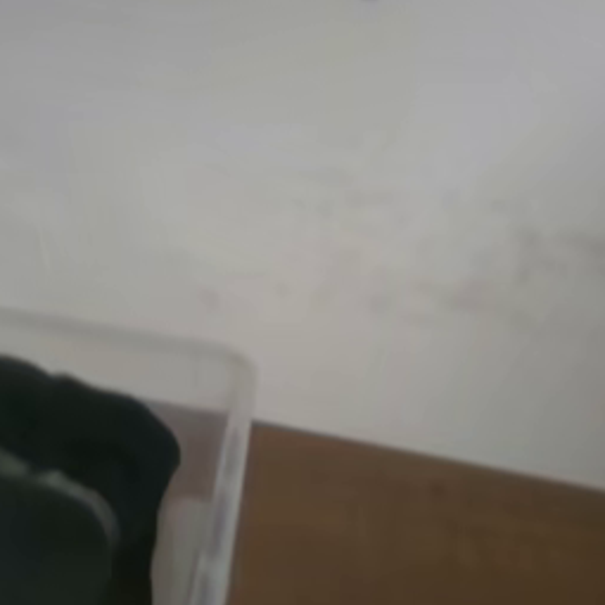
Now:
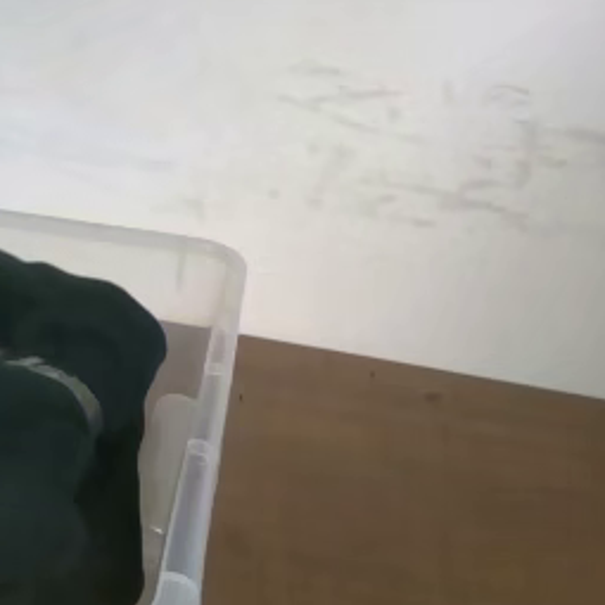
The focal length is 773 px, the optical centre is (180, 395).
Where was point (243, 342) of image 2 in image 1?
[253, 439]
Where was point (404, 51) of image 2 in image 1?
[409, 160]
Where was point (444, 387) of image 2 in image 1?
[448, 478]
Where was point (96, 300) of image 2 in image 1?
[117, 414]
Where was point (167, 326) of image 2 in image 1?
[181, 427]
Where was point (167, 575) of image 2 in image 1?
out of view
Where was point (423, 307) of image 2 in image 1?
[427, 398]
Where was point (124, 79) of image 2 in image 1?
[144, 179]
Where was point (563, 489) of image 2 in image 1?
[564, 586]
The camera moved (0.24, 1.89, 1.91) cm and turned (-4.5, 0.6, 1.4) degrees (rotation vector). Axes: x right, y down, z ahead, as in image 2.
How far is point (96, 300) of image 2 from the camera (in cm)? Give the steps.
In image 1: (117, 414)
Lens distortion: small
Without the rotation = (117, 414) rotated by (4.5, -0.6, -1.4) degrees = (109, 355)
Shift in y = 355 − 300 = 55 px
Pixels from centre = 355 − 395 = -40 px
Depth = (focal length × move down − pixels from centre × move ahead) / shift = (773 × 1.89 − (-40) × 1.91) / 55 = (1460.97 − (-76.4)) / 55 = 1537.37 / 55 = 28.0 cm
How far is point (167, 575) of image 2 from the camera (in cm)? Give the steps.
In image 1: out of view, so can't triangulate
Depth by eye ≈ 16.9 cm
